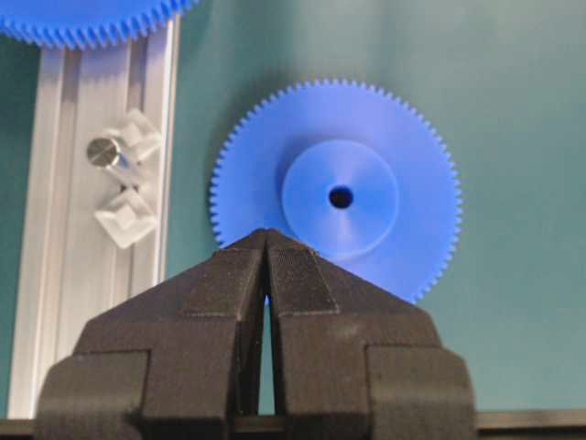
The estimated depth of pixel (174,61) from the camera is 307 millimeters.
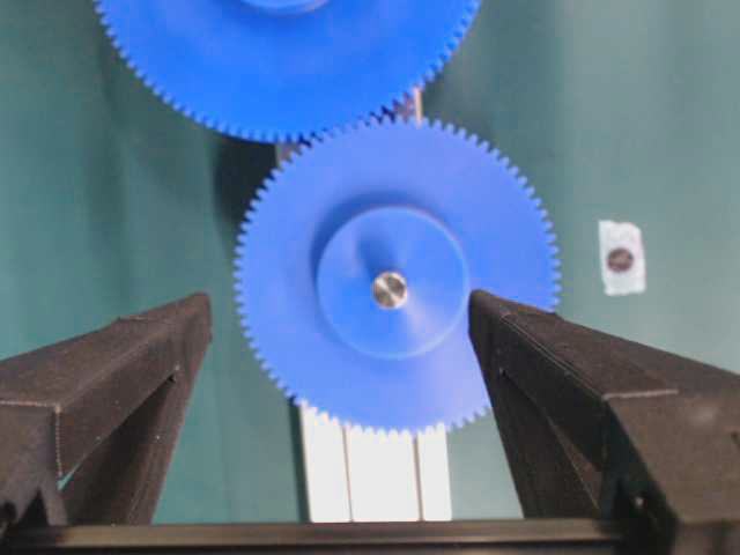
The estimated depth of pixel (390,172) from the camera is 221 millimeters.
